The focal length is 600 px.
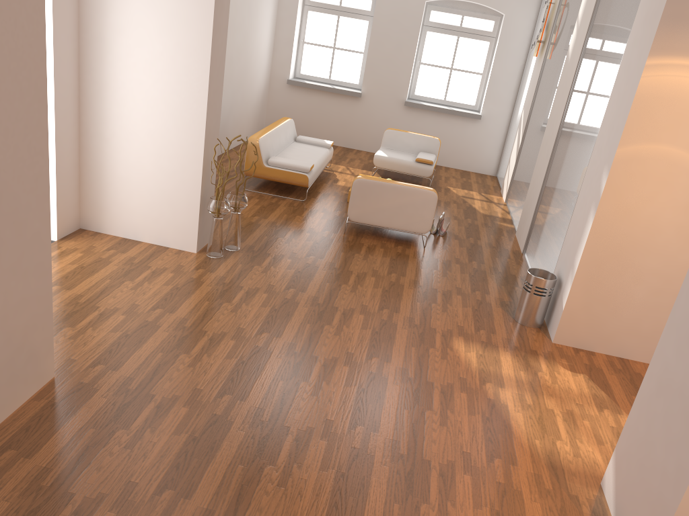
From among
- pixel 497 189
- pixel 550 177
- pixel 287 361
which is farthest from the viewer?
pixel 497 189

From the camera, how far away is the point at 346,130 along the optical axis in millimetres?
10732

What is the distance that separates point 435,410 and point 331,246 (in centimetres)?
267

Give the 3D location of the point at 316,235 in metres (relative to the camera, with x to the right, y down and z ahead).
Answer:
(-0.30, -0.24, 6.31)

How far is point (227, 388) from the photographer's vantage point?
359 centimetres

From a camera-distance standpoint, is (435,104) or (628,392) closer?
(628,392)

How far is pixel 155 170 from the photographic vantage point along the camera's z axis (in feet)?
16.9

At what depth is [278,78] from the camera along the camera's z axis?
10.6 m

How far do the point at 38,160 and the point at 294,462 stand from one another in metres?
1.97

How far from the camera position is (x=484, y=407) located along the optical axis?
3.85m

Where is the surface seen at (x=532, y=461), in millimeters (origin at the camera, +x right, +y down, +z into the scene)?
(1076, 1169, 3415)

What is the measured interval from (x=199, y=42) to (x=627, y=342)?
4154 millimetres

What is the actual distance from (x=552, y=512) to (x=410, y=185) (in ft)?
12.5

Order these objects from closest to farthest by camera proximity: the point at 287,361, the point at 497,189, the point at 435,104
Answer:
the point at 287,361, the point at 497,189, the point at 435,104

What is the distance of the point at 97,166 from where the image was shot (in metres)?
5.24

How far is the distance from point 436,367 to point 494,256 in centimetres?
270

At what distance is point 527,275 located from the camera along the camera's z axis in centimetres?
501

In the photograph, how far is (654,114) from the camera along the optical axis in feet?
13.6

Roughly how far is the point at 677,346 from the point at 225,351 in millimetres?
2640

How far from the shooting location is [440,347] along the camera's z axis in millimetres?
4483

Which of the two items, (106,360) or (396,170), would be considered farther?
(396,170)

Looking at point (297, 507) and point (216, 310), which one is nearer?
point (297, 507)

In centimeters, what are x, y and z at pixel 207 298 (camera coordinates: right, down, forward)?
(-106, 31, 461)
